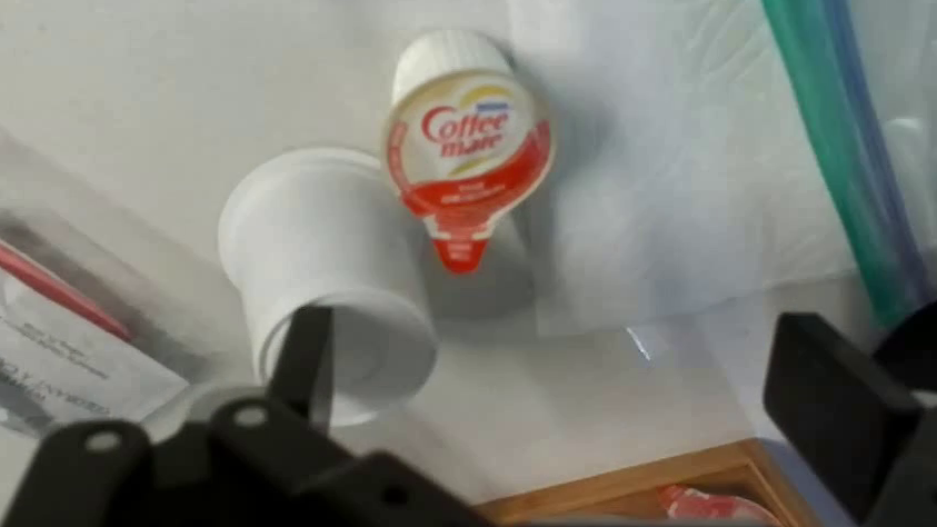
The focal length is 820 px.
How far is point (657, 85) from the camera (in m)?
0.189
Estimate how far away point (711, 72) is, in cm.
19.0
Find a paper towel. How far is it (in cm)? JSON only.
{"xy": [634, 186], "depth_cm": 20.4}
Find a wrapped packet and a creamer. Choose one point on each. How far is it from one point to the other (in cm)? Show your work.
Wrapped packet: pixel (22, 330), depth ≈ 18.8 cm
Creamer: pixel (469, 140), depth ≈ 15.8 cm
Difference across the image ≈ 10.8 cm
Depth difference = 18.8 - 15.8 = 3.0 cm
Straight-line distance = sqrt(difference across the image^2 + depth difference^2) = sqrt(10.8^2 + 3.0^2) = 11.2 cm
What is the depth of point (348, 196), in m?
0.175
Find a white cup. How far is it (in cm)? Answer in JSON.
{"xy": [318, 264], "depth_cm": 15.8}
